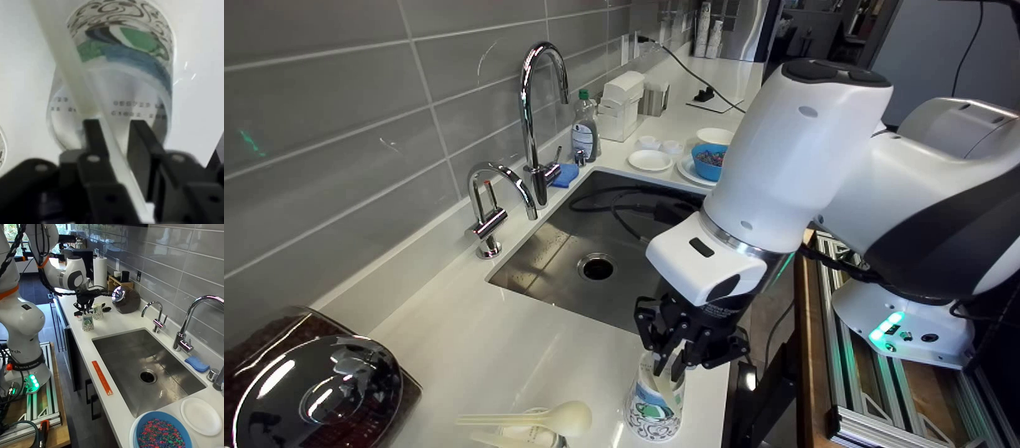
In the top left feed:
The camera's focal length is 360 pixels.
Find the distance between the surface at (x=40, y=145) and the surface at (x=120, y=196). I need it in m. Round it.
0.23 m

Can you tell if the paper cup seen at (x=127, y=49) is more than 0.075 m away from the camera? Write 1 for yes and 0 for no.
1

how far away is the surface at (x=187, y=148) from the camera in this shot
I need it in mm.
321 mm

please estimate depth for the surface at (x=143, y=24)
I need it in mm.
220 mm

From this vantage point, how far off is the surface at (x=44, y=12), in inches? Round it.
10 in

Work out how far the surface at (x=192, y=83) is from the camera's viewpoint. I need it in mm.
293 mm

